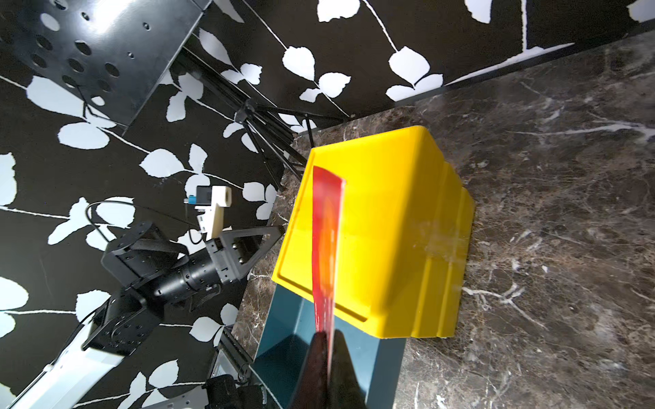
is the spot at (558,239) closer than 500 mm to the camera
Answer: yes
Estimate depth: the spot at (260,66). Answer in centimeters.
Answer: 64.4 cm
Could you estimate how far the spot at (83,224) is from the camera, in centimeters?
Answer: 55.9 cm
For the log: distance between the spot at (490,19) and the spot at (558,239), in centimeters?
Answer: 33.9 cm
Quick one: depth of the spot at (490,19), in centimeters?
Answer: 37.7 cm
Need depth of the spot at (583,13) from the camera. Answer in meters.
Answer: 0.334 m
